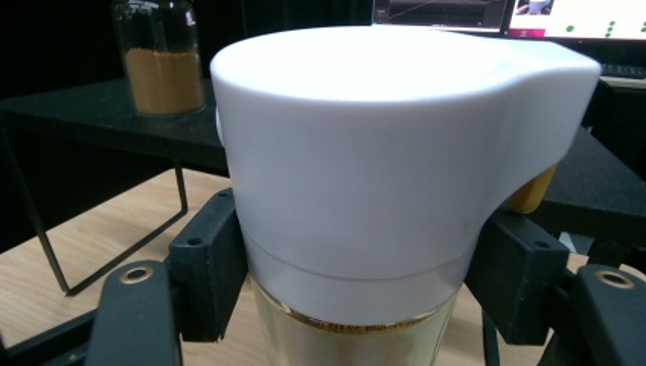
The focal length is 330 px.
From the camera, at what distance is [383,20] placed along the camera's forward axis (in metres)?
2.04

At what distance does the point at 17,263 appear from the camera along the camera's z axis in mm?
370

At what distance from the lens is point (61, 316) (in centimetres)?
30.8

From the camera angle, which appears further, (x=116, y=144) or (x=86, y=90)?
(x=86, y=90)

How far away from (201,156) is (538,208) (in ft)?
0.56

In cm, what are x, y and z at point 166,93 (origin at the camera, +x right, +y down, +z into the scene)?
(-10.8, -6.2, 22.9)

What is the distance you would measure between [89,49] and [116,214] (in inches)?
36.78

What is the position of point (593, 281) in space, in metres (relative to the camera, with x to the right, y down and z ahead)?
(0.050, 0.018, 0.060)

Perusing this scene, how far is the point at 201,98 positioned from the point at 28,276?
29.5 cm

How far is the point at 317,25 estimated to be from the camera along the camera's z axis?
2.18 meters

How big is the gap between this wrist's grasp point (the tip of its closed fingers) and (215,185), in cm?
47.2

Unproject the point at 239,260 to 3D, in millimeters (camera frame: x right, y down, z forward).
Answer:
(-21, 20, 86)

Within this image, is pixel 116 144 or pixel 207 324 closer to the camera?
pixel 207 324

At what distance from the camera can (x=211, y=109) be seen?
255 mm

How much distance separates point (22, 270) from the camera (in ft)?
1.18

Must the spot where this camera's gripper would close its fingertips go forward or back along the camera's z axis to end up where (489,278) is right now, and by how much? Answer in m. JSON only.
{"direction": "back", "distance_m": 0.033}

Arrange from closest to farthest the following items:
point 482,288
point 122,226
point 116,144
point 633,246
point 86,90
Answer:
point 482,288 < point 633,246 < point 116,144 < point 86,90 < point 122,226

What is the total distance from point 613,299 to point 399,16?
7.376 ft

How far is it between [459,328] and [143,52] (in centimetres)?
34.6

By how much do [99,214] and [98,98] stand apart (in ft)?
0.81

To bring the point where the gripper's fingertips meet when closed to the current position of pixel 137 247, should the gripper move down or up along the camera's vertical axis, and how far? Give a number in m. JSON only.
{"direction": "down", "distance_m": 0.072}

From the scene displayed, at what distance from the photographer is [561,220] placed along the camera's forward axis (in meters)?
0.14

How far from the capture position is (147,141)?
20.5cm

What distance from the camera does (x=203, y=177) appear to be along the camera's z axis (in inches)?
22.56

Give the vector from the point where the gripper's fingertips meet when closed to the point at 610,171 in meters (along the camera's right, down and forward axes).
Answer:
(0.136, -0.012, 0.053)

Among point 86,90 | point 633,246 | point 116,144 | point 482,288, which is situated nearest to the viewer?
point 482,288

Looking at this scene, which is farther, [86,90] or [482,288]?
[86,90]
